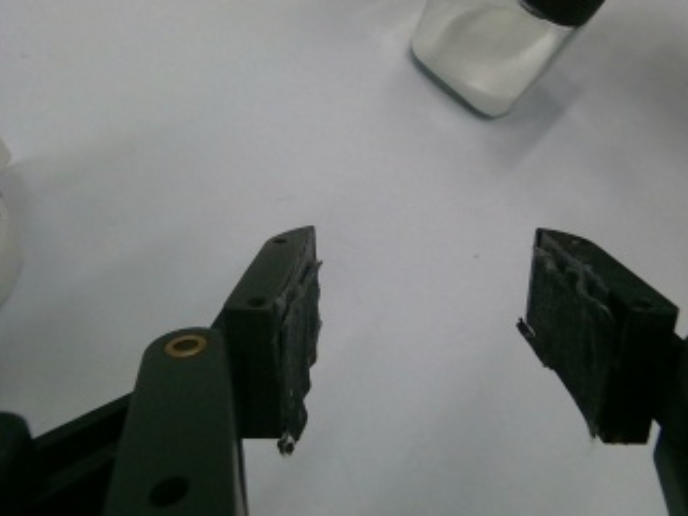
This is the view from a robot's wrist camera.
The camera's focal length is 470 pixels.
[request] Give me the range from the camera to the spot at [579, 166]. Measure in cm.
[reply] 26.5 cm
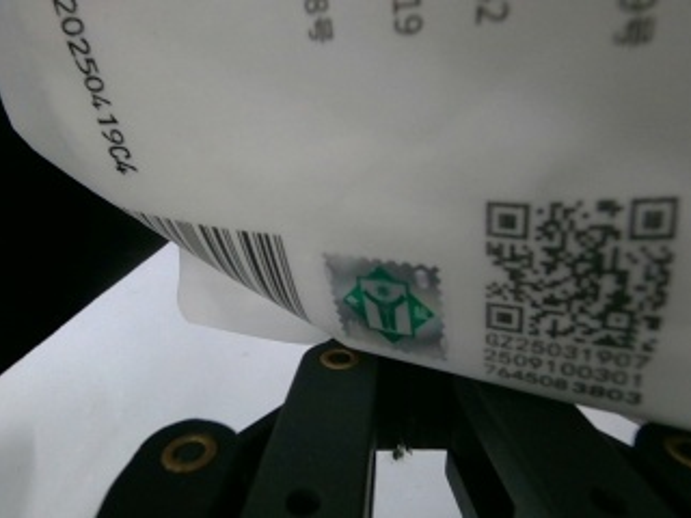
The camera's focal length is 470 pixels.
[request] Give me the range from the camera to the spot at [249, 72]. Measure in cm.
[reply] 6.1 cm
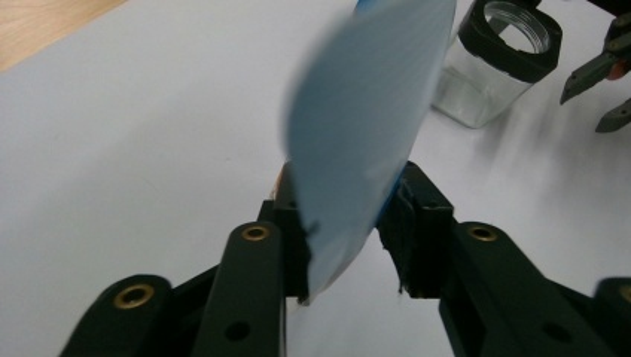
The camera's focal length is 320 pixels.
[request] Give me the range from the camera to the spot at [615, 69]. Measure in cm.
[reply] 26.7 cm
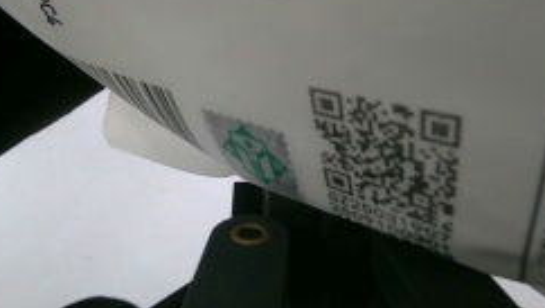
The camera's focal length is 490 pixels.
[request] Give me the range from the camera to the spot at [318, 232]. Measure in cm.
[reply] 8.5 cm
